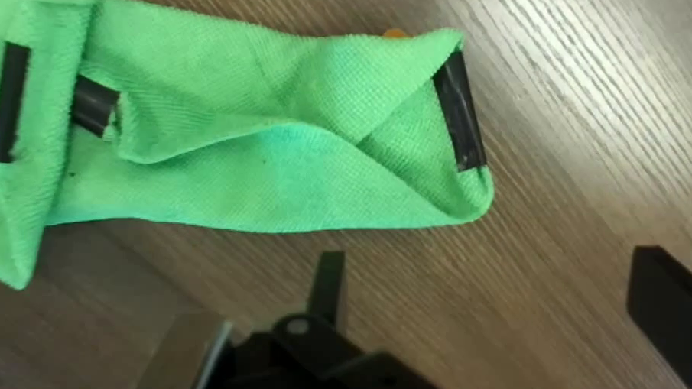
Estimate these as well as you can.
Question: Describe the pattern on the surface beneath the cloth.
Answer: Streaky wood grain

Question: Is the towel near (236,172) further away from the camera than the spot at pixel (454,351)?
Answer: no

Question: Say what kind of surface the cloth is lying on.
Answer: It is lying on a brown, wood-look surface.

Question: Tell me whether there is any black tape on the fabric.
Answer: Yes, there are strips of what looks like black tape on it.

Question: Is it the spot at pixel (104,279) or the spot at pixel (373,179) that's closer to the camera?
Answer: the spot at pixel (373,179)

